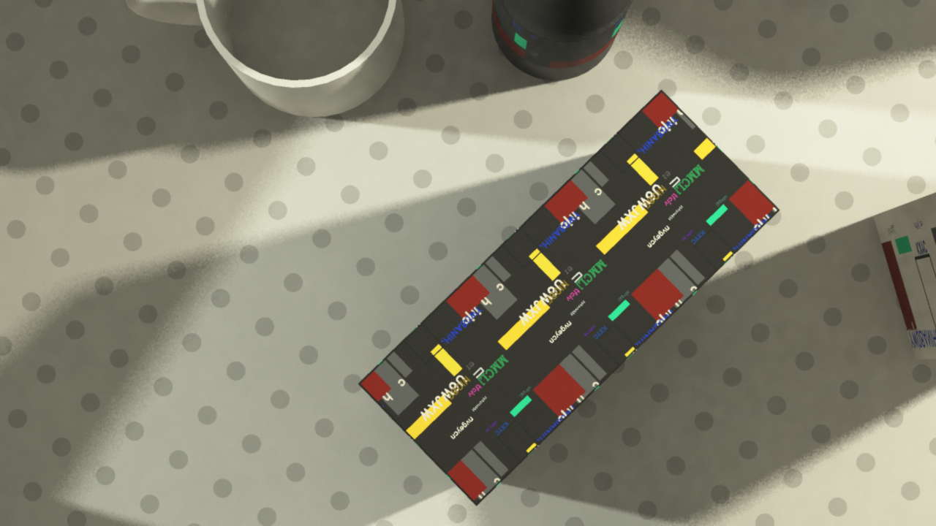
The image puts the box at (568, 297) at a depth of 76.1 centimeters.
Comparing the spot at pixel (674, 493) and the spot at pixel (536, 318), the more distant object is the spot at pixel (674, 493).
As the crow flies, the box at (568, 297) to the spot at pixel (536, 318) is 1.4 centimeters.
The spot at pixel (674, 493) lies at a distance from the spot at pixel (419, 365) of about 23.7 centimeters.
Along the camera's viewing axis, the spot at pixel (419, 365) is 76.0 centimeters out.
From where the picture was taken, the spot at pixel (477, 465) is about 75.8 centimeters away.
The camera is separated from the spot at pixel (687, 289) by 76.1 centimeters.
